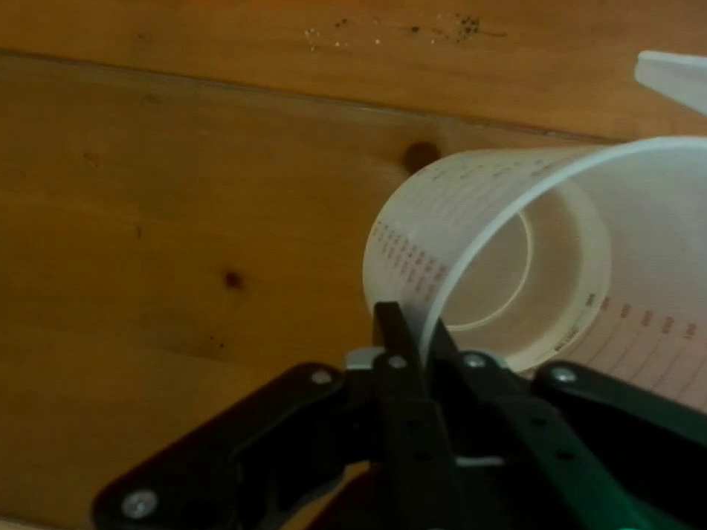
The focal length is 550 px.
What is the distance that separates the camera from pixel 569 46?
26.5cm

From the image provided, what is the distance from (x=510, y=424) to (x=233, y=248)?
225 millimetres

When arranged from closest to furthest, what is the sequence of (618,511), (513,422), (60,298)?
1. (618,511)
2. (513,422)
3. (60,298)

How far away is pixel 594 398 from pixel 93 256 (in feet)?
0.910

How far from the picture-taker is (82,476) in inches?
13.76

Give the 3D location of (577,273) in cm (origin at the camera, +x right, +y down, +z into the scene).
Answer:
(8.9, 0.3, 22.8)

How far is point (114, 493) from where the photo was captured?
0.083 metres

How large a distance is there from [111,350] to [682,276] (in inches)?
11.52

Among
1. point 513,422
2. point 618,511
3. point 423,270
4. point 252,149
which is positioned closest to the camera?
point 618,511

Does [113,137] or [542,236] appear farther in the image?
[113,137]

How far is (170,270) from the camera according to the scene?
1.002 feet

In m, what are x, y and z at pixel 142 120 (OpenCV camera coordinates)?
(-0.112, -0.077, 0.282)

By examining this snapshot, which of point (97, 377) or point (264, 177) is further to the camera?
point (97, 377)

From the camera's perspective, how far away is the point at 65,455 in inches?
13.60

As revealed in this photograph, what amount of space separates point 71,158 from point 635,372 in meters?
0.287

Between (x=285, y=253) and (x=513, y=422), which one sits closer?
(x=513, y=422)

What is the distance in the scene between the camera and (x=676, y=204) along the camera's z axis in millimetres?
183

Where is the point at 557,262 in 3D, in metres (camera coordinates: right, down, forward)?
(0.084, -0.001, 0.234)

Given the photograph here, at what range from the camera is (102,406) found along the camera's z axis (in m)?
0.334

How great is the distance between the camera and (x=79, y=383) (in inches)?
12.99

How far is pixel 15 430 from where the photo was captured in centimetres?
34.3

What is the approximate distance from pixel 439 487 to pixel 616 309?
6.34 inches

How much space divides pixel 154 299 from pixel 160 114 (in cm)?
10.6
